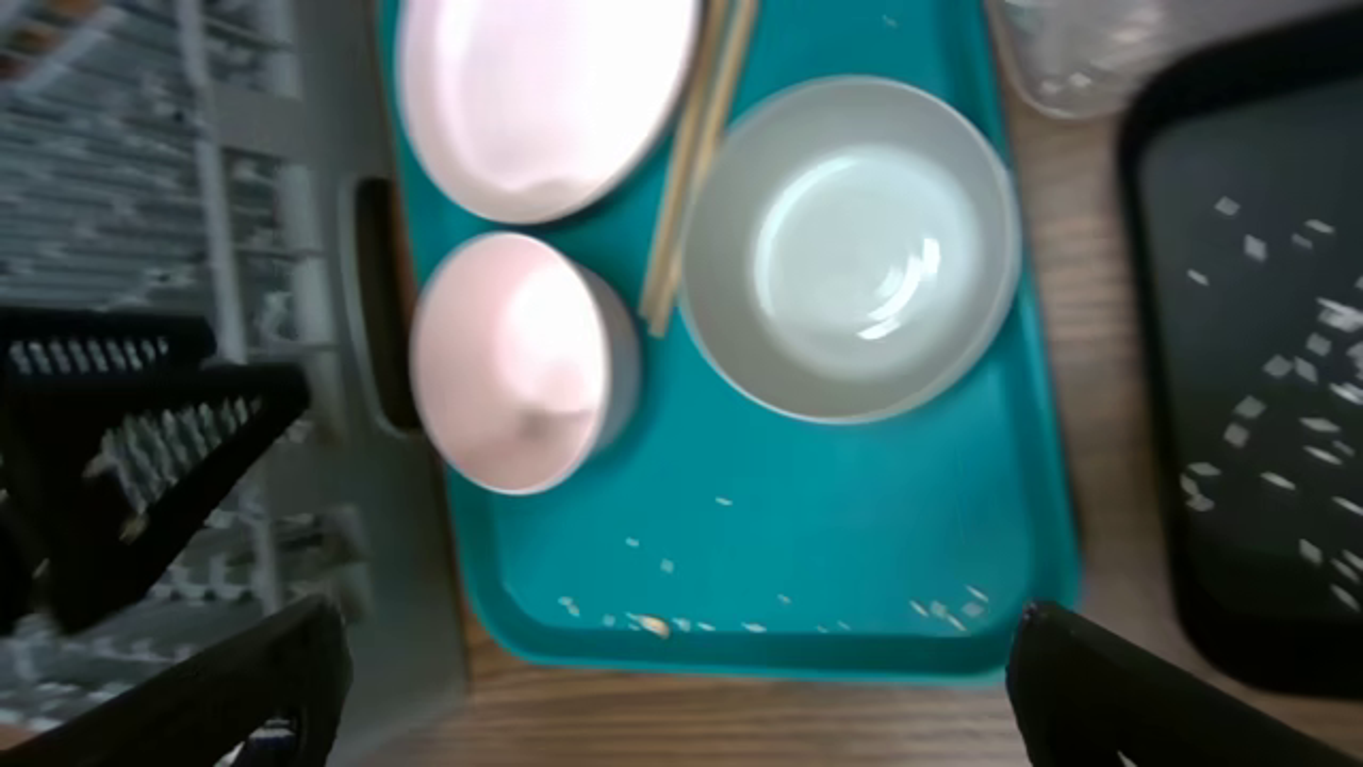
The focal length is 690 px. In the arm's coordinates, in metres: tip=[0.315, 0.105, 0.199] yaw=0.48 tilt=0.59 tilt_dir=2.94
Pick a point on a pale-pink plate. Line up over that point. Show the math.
Pale-pink plate: at (542, 82)
Spot straight below the gripper: (915, 436)
Offset right in the image ≈ -0.190 m
Offset up in the image ≈ 0.170 m
Image right, in the arm's axes = (cos(yaw), sin(yaw)) = (cos(0.48), sin(0.48)) = (0.887, 0.462)
Image up, in the arm's axes = (-sin(yaw), cos(yaw)) = (-0.462, 0.887)
Move = offset right × image right + offset up × image up = -0.190 × (0.887, 0.462) + 0.170 × (-0.462, 0.887) = (-0.247, 0.063) m
Target = tip + move = (0.315, 0.105) + (-0.247, 0.063) = (0.068, 0.168) m
Distance to move = √((-0.247)² + 0.063²) = 0.255 m
Lined up to begin with (within 0.02 m)? 0.255 ≥ 0.02, so no
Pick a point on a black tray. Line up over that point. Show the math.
Black tray: at (1242, 131)
Spot straight below the gripper: (915, 436)
Offset right in the image ≈ 0.098 m
Offset up in the image ≈ 0.107 m
Image right, in the arm's axes = (cos(yaw), sin(yaw)) = (cos(0.48), sin(0.48)) = (0.887, 0.462)
Image up, in the arm's axes = (-sin(yaw), cos(yaw)) = (-0.462, 0.887)
Move = offset right × image right + offset up × image up = 0.098 × (0.887, 0.462) + 0.107 × (-0.462, 0.887) = (0.037, 0.140) m
Target = tip + move = (0.315, 0.105) + (0.037, 0.140) = (0.352, 0.245) m
Distance to move = √(0.037² + 0.140²) = 0.145 m
Lined up to begin with (within 0.02 m)? 0.145 ≥ 0.02, so no
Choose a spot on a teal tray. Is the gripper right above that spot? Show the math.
Teal tray: at (820, 525)
Spot straight below the gripper: (915, 436)
Offset right in the image ≈ -0.038 m
Offset up in the image ≈ -0.041 m
Image right, in the arm's axes = (cos(yaw), sin(yaw)) = (cos(0.48), sin(0.48)) = (0.887, 0.462)
Image up, in the arm's axes = (-sin(yaw), cos(yaw)) = (-0.462, 0.887)
Move = offset right × image right + offset up × image up = -0.038 × (0.887, 0.462) + (-0.041) × (-0.462, 0.887) = (-0.015, -0.054) m
Target = tip + move = (0.315, 0.105) + (-0.015, -0.054) = (0.300, 0.051) m
Distance to move = √((-0.015)² + (-0.054)²) = 0.056 m
Lined up (within 0.02 m)? 0.056 ≥ 0.02, so no
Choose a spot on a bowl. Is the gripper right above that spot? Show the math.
Bowl: at (855, 237)
Spot straight below the gripper: (915, 436)
Offset right in the image ≈ -0.025 m
Offset up in the image ≈ 0.080 m
Image right, in the arm's axes = (cos(yaw), sin(yaw)) = (cos(0.48), sin(0.48)) = (0.887, 0.462)
Image up, in the arm's axes = (-sin(yaw), cos(yaw)) = (-0.462, 0.887)
Move = offset right × image right + offset up × image up = -0.025 × (0.887, 0.462) + 0.080 × (-0.462, 0.887) = (-0.059, 0.059) m
Target = tip + move = (0.315, 0.105) + (-0.059, 0.059) = (0.256, 0.164) m
Distance to move = √((-0.059)² + 0.059²) = 0.083 m
Lined up (within 0.02 m)? 0.083 ≥ 0.02, so no
